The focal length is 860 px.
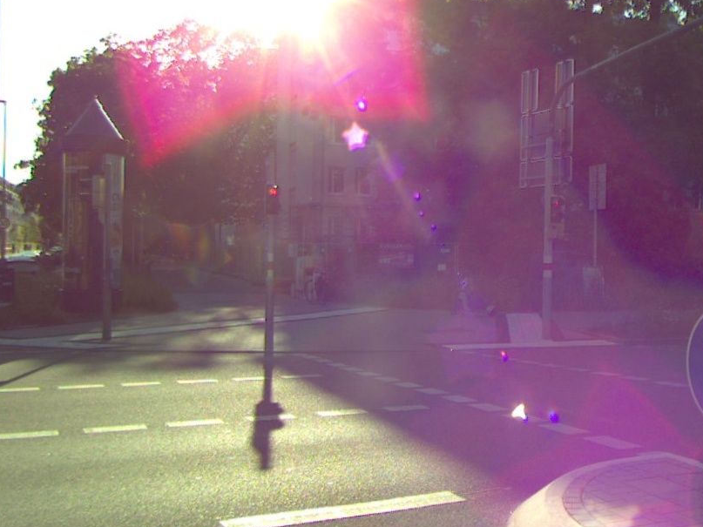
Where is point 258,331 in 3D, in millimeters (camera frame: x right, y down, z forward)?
(-1901, 1358, 18264)

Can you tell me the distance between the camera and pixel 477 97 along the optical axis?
29.4 metres

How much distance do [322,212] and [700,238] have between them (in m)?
33.5

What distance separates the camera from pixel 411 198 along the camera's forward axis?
30.7 metres

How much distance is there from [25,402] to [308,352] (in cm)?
594

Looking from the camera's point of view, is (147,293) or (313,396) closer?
(313,396)

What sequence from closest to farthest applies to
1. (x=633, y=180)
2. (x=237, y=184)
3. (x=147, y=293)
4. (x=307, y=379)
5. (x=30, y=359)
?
(x=307, y=379) → (x=30, y=359) → (x=147, y=293) → (x=633, y=180) → (x=237, y=184)

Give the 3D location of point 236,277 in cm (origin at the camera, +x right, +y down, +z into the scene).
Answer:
(-546, 65, 4253)

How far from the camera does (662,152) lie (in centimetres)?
2686

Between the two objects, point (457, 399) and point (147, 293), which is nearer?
point (457, 399)

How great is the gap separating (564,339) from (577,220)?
999cm

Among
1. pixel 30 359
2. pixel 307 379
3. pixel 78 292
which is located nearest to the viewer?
pixel 307 379

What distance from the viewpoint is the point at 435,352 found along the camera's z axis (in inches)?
581

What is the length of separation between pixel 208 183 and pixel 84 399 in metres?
66.4

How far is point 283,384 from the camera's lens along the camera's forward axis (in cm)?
1053

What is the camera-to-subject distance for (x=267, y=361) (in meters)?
13.0

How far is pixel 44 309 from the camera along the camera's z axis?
21.3 meters

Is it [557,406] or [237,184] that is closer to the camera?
[557,406]

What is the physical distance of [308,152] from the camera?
56702 mm

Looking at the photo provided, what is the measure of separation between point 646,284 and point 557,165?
8868mm

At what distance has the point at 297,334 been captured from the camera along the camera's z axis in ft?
58.4

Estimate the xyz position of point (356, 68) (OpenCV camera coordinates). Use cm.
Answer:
(29, -873, 3997)

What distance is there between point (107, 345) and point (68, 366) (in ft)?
12.0
